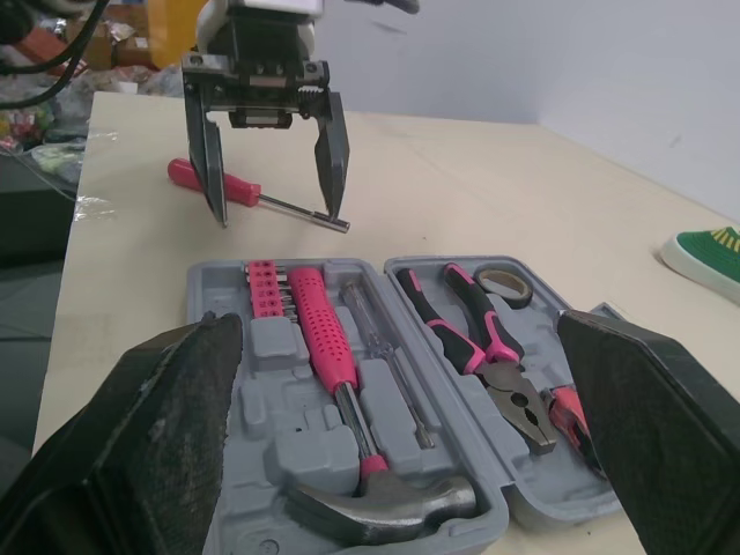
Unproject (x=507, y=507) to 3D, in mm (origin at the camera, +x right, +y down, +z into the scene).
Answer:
(54, 91, 180)

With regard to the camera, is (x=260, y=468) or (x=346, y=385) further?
(x=346, y=385)

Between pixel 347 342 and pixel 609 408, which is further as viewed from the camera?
pixel 347 342

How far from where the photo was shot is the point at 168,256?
31.5 cm

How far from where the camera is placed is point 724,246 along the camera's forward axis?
1.363 feet

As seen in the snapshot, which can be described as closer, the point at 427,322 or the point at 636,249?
the point at 427,322

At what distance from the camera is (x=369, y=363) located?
239 millimetres

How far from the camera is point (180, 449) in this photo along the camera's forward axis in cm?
6.6

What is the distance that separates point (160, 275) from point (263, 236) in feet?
0.29

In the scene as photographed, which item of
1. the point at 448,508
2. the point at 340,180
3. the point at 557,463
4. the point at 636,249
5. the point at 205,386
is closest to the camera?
the point at 205,386

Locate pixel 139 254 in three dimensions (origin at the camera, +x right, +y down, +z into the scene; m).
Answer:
(-0.159, -0.017, 0.311)

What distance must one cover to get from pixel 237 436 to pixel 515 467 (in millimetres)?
121

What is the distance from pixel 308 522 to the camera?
17.2 centimetres

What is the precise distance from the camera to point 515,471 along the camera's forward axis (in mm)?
195

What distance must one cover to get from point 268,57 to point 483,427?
0.21 meters

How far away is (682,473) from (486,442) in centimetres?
15.5

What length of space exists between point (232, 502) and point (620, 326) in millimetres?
154

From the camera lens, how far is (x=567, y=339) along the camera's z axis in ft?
0.32

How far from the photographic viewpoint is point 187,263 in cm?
31.2

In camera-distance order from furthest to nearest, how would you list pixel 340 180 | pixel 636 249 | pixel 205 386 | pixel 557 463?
pixel 636 249 > pixel 340 180 > pixel 557 463 > pixel 205 386

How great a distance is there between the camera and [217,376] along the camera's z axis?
0.08 m

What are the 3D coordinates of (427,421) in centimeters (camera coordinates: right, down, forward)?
(2.6, 6.7, 21.6)

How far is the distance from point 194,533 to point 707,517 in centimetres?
7.1
